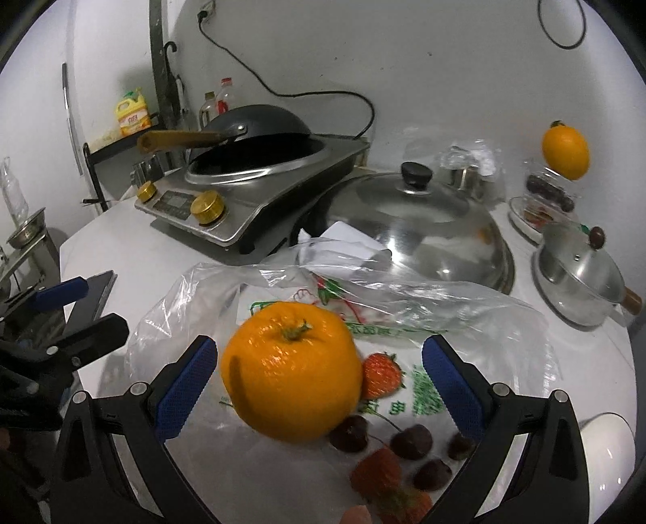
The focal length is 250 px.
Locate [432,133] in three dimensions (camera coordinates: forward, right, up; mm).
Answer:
(453, 249, 289)

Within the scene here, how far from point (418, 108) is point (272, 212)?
1.343 ft

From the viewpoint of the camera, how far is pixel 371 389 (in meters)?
0.163

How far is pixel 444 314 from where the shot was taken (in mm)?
158

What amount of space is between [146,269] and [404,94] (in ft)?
2.000

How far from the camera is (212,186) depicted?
33.1 cm

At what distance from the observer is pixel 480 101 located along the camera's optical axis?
34.7cm

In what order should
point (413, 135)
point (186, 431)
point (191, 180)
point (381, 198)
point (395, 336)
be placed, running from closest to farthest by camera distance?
point (186, 431)
point (395, 336)
point (381, 198)
point (191, 180)
point (413, 135)

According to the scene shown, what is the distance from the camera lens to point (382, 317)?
18.3 centimetres

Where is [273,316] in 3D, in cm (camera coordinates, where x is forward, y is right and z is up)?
(13.7, -2.6, -3.0)

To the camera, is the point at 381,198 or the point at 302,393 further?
the point at 381,198

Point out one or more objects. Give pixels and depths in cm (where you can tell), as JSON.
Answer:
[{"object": "clear plastic bag", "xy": [464, 322]}, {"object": "large orange", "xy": [291, 370], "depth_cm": 11.6}]

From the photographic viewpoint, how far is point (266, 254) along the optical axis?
1.071ft

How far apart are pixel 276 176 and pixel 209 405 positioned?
0.295 meters

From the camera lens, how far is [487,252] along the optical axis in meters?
0.249

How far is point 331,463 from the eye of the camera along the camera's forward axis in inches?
5.26

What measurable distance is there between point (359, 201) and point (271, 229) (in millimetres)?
130

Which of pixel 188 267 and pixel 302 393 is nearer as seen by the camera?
pixel 302 393
